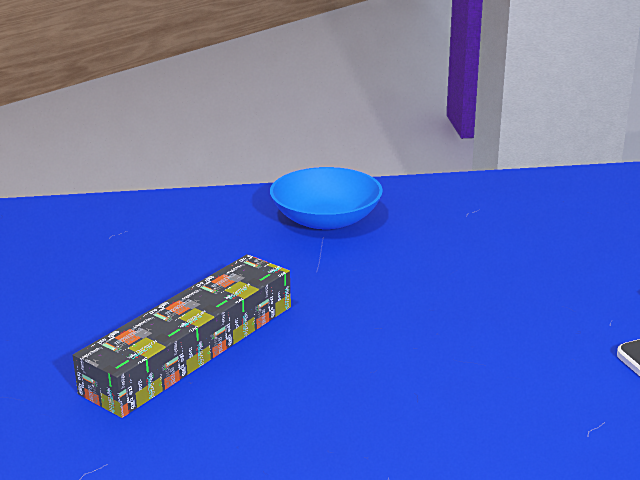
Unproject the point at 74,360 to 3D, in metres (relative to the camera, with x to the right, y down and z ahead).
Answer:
(-0.174, 0.085, 0.745)

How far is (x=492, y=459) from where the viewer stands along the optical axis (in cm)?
69.4

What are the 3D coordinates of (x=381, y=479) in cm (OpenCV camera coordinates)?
(3.9, 15.4, 67.7)

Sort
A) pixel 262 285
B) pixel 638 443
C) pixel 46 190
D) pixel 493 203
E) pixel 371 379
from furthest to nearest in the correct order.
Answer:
1. pixel 46 190
2. pixel 493 203
3. pixel 262 285
4. pixel 371 379
5. pixel 638 443

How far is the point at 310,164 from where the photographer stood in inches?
125.23

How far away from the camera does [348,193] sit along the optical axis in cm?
103.4

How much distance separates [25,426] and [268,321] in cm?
21.0

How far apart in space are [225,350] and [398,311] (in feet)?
0.484

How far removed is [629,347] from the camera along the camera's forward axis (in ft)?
2.607

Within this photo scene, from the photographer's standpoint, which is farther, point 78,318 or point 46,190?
point 46,190

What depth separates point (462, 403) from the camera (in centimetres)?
74.8

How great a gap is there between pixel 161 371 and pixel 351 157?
8.214 feet

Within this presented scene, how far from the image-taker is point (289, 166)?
316.9 cm

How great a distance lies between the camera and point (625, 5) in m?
2.070

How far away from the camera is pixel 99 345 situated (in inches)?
29.65

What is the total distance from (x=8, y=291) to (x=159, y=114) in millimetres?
2727

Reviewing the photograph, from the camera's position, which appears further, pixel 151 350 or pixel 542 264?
pixel 542 264
